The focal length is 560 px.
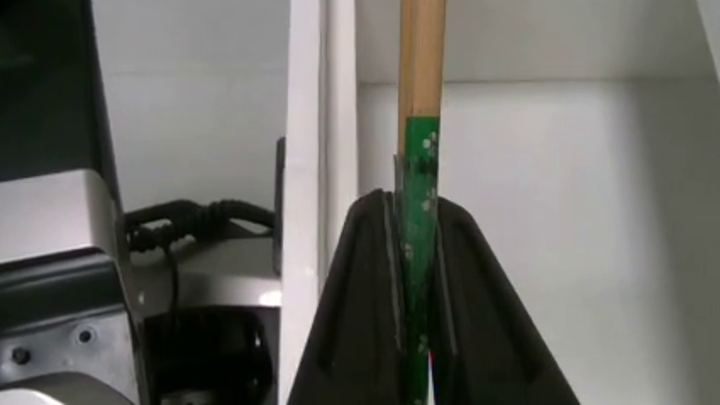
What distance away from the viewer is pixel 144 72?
100.3 cm

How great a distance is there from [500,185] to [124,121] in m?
0.751

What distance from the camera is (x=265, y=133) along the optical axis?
933 millimetres

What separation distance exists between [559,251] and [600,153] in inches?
3.67

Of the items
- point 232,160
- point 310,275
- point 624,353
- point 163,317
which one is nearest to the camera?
point 310,275

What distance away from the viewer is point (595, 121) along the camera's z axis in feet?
1.498

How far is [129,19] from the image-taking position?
105.1 cm

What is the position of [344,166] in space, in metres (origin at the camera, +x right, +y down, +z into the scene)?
(-0.008, -0.020, 0.315)

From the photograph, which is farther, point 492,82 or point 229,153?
point 229,153

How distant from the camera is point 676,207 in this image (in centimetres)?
42.6

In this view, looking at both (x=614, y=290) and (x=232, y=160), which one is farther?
(x=232, y=160)

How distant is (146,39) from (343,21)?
794 millimetres

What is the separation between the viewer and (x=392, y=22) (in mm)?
419

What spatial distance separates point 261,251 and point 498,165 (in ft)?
1.029

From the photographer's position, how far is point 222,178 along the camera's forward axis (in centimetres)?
91.1

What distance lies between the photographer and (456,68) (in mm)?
463

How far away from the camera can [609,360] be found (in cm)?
38.1

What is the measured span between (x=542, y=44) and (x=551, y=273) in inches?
6.97

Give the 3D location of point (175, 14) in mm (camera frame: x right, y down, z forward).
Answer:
(-340, -348, 1046)

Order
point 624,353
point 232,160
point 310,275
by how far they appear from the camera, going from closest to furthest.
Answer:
1. point 310,275
2. point 624,353
3. point 232,160

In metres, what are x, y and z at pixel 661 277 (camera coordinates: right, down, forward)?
(0.224, 0.055, 0.404)

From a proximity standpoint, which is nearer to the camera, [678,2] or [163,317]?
[678,2]

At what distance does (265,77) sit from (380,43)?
570 mm
